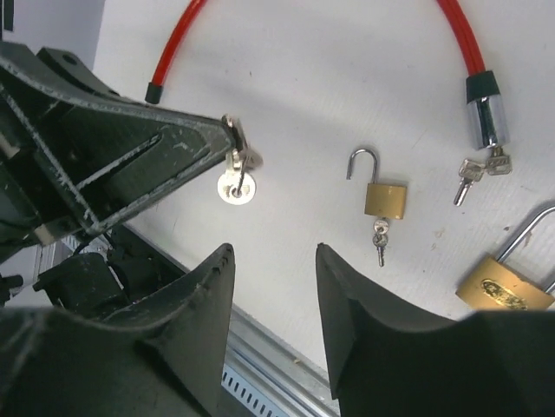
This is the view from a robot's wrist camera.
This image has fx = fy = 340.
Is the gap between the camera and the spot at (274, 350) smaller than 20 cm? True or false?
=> false
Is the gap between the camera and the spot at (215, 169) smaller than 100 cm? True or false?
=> true
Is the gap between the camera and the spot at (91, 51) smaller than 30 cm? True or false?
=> false
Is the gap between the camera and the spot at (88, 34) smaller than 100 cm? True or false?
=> true
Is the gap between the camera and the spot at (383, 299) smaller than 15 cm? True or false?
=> true
